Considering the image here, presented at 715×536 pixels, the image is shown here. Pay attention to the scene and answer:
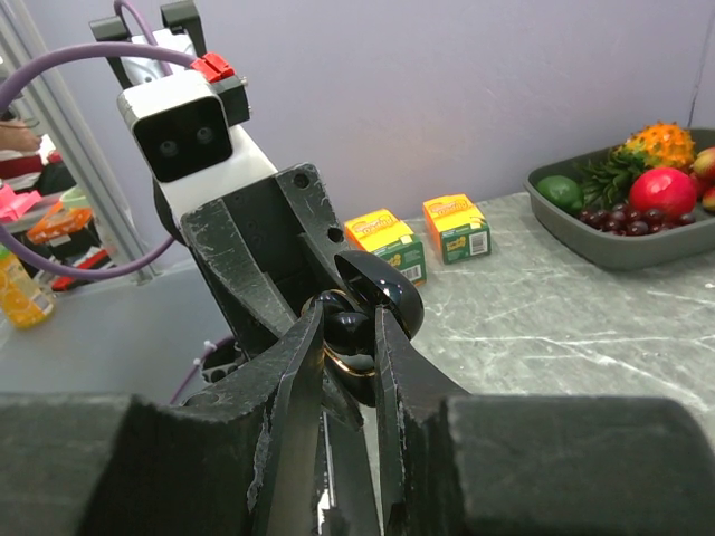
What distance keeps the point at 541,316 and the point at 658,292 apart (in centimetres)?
14.3

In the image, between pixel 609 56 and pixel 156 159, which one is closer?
pixel 156 159

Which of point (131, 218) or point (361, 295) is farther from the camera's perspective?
point (131, 218)

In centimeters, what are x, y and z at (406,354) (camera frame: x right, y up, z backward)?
(0.9, -2.1, -10.2)

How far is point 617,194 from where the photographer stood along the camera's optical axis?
64.2cm

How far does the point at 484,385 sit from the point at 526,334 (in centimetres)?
9.1

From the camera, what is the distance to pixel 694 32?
0.720 metres

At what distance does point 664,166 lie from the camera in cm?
63.9

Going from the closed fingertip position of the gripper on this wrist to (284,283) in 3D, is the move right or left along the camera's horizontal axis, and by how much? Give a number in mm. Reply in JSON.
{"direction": "left", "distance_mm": 37}

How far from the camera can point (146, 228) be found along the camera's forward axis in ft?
2.499

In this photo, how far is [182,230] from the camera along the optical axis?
7.96 inches

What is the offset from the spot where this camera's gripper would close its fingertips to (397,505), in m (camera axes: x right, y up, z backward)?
(0.011, -0.022, 0.076)

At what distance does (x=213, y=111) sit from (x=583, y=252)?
0.531 m

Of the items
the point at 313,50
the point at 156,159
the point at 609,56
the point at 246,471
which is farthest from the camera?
the point at 609,56

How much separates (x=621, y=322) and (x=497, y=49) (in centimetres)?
45.7

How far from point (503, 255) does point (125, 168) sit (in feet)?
1.993

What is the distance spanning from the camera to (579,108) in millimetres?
761

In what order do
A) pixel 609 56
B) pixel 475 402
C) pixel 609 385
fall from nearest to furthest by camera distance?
pixel 475 402 < pixel 609 385 < pixel 609 56

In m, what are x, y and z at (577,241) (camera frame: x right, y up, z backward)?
(0.282, 0.032, -0.585)

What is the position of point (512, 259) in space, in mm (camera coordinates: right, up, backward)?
(210, 9, -629)

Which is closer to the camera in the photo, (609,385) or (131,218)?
(609,385)

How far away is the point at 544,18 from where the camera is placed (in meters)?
0.675

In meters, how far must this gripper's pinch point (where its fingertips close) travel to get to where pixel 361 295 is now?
0.034

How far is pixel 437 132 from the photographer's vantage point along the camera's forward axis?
747 mm

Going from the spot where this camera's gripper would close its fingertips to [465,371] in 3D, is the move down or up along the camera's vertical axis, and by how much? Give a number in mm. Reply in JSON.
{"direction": "down", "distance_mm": 97}

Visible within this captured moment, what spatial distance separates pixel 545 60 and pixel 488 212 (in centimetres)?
26.0

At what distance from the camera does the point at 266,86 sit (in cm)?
67.0
